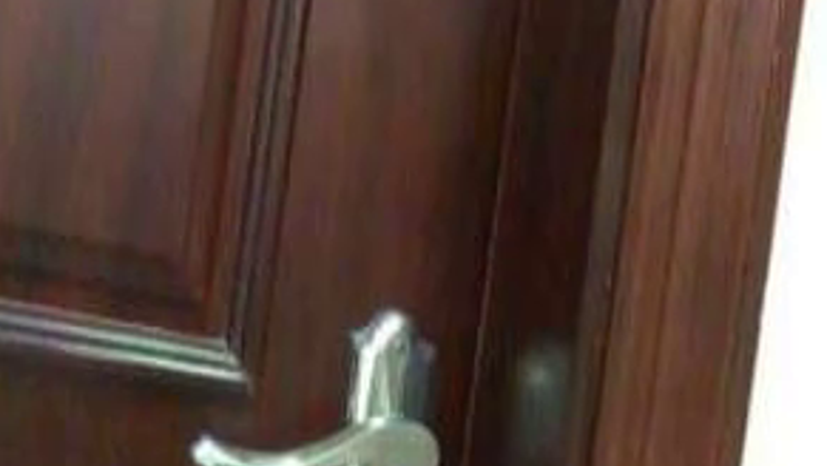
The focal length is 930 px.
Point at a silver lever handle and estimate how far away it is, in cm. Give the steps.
Position in the image: (385, 444)
Edge pixels: (191, 453), (439, 453)
Size in the image = 439 - 191 = 248 px
True size ~ 12.6 cm
Depth = focal length * true size / size in the image = 930 * 12.6 / 248 = 47.2 cm
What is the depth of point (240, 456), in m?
0.434
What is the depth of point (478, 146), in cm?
50.6
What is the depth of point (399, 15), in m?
0.495
